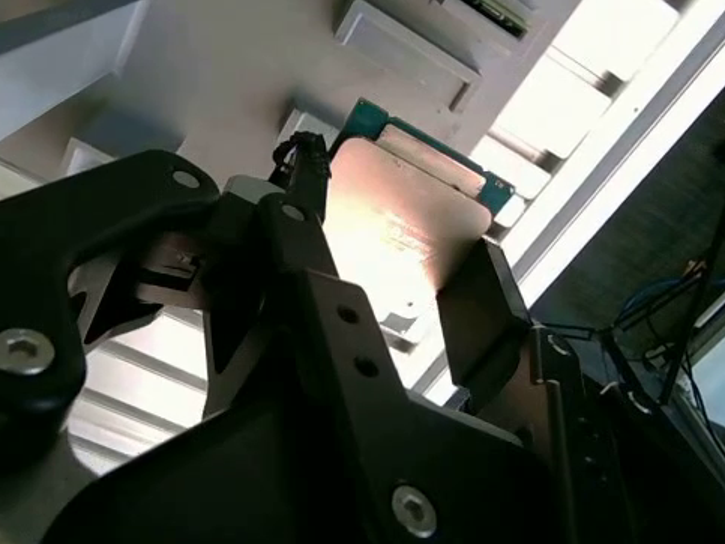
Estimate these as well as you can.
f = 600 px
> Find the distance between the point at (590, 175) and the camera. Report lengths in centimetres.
26.8 cm.
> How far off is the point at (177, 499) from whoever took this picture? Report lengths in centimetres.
6.2 cm.
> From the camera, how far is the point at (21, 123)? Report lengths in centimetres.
16.5 cm.
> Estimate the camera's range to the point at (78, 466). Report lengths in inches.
2.7 in.
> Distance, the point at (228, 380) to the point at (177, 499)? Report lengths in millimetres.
39 mm.
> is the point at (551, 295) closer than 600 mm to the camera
No.
